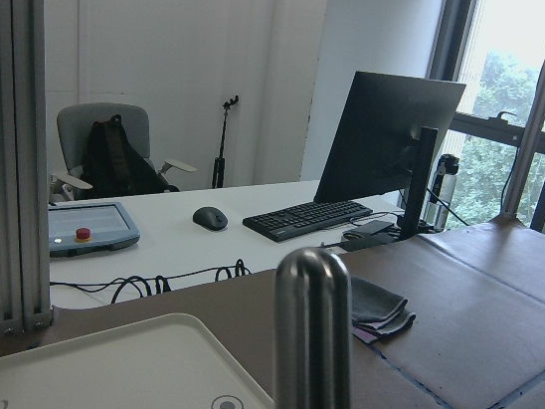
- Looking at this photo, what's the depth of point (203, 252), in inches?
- It's 43.2 in away.
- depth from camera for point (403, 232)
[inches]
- Point (403, 232) sits about 48.8 in away.
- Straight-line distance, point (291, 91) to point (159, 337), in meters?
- Around 2.078 m.
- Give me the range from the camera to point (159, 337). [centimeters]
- I'd estimate 60.7 cm.
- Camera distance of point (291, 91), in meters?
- 2.512 m from the camera.
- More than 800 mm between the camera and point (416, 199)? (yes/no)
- Yes
